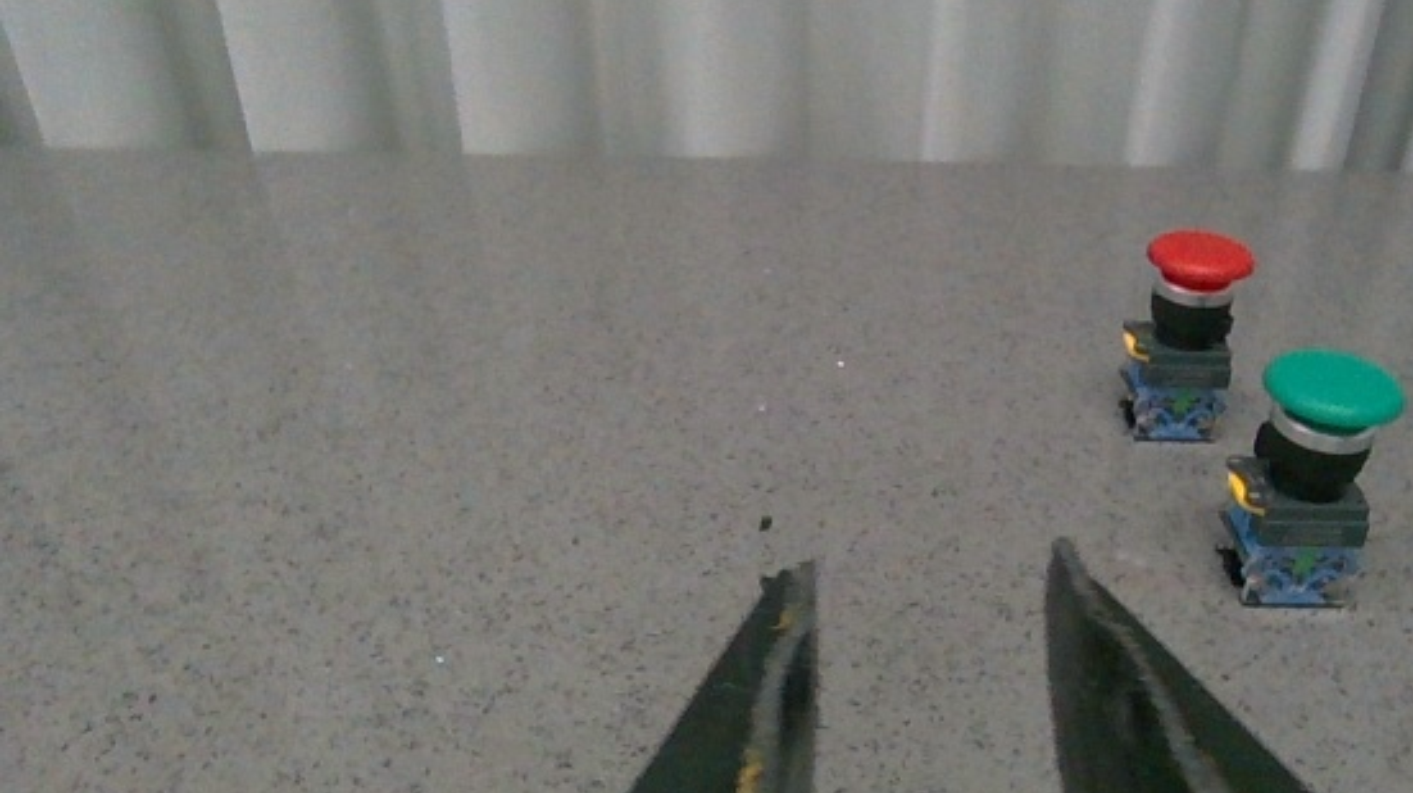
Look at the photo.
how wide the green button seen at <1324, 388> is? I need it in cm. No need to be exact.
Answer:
4 cm.
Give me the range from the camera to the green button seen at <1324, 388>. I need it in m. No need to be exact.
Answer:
0.29 m.
